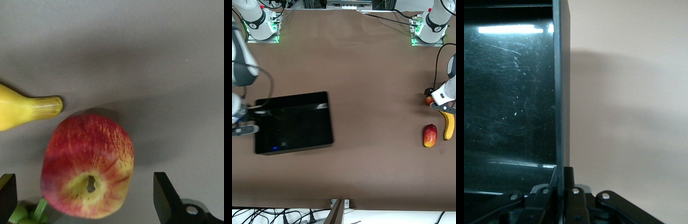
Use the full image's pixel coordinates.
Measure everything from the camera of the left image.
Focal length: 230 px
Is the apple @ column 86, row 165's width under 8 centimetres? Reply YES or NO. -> YES.
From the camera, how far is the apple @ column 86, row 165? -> ~14.7 centimetres.
